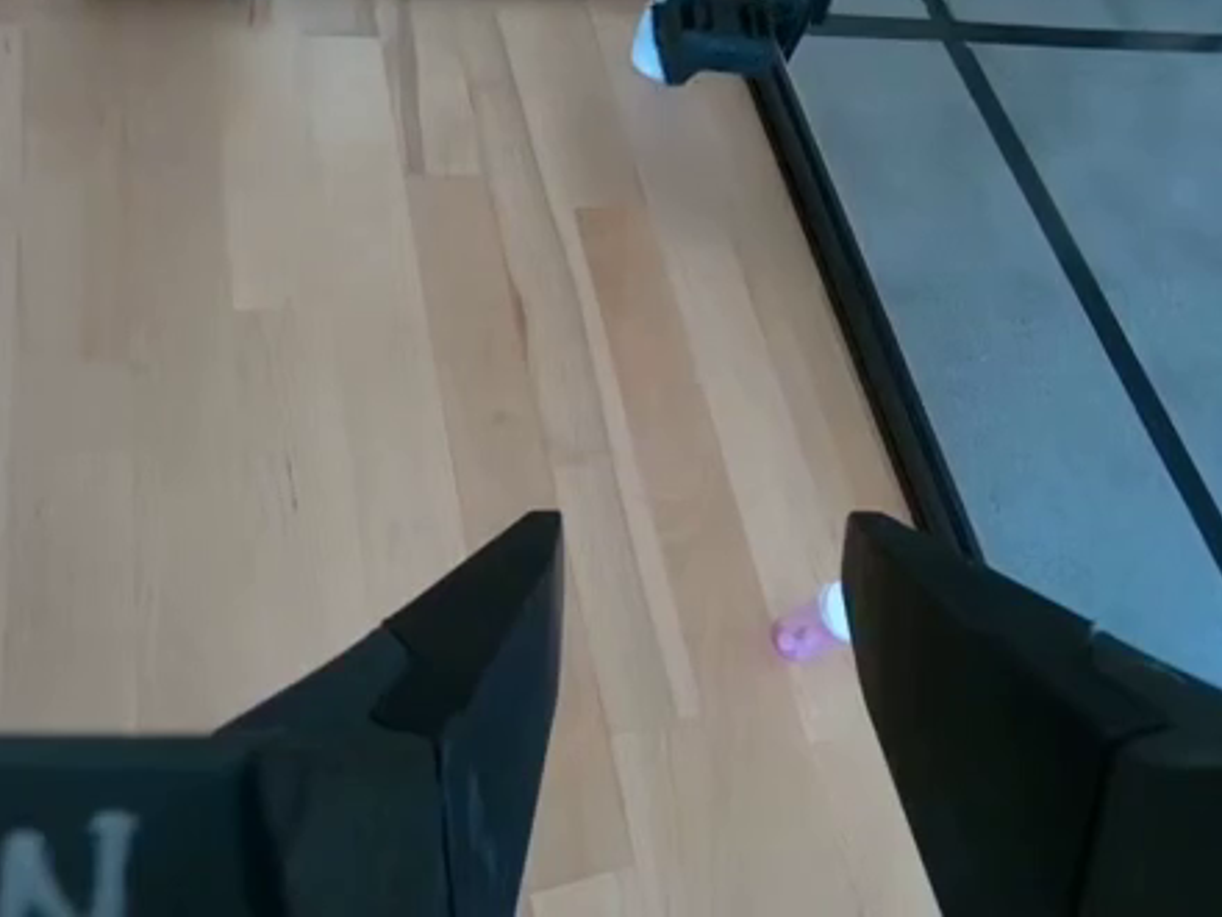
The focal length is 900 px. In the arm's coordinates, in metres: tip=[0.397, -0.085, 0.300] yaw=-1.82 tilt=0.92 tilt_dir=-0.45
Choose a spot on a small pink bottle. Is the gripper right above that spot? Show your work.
Small pink bottle: at (812, 629)
Going straight down, the gripper lands at: (448, 822)
Error right in the picture ≈ 0.165 m
Error up in the picture ≈ 0.087 m
Picture right, in the arm's axes = (cos(yaw), sin(yaw)) = (cos(-1.82), sin(-1.82)) = (-0.247, -0.969)
Picture up, in the arm's axes = (-sin(yaw), cos(yaw)) = (0.969, -0.247)
Move = error right × picture right + error up × picture up = 0.165 × (-0.247, -0.969) + 0.087 × (0.969, -0.247) = (0.044, -0.181) m
Target = tip + move = (0.397, -0.085) + (0.044, -0.181) = (0.441, -0.266) m
Length of the move = √(0.044² + (-0.181)²) = 0.186 m
Lined up (within 0.02 m)? 0.186 ≥ 0.02, so no
